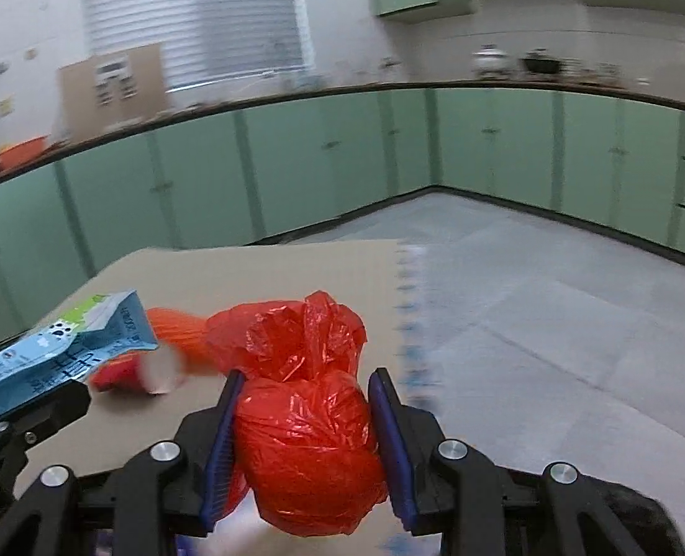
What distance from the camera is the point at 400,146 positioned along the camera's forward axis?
2317mm

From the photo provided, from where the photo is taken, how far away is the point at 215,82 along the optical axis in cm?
200.2

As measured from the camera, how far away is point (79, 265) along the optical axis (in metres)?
1.419

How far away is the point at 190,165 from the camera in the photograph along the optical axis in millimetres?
1603

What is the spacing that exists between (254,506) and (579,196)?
85.26 inches

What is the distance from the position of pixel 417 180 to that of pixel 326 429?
255.7 cm

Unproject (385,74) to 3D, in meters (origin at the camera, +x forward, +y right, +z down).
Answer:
(2.697, 0.370, -1.602)

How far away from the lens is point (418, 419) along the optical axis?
0.092 metres

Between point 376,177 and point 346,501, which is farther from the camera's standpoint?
point 376,177

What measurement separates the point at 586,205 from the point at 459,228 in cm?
75.7

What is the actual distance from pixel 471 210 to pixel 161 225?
1.736 metres

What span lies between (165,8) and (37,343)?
93.53 inches

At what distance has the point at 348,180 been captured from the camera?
2147 millimetres

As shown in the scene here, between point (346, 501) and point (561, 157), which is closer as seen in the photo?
point (346, 501)

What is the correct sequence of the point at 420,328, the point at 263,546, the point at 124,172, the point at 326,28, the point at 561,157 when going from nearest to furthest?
the point at 263,546 < the point at 420,328 < the point at 124,172 < the point at 561,157 < the point at 326,28

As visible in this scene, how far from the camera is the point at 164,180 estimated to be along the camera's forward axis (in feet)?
5.091

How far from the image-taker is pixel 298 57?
7.409 feet

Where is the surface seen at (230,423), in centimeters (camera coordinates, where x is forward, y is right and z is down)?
(9.3, -2.9, 3.9)

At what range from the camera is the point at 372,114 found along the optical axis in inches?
83.07

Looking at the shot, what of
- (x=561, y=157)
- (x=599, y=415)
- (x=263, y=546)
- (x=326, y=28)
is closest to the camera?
(x=263, y=546)

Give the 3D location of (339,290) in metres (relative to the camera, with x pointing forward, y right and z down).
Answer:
(0.454, -0.004, 0.015)
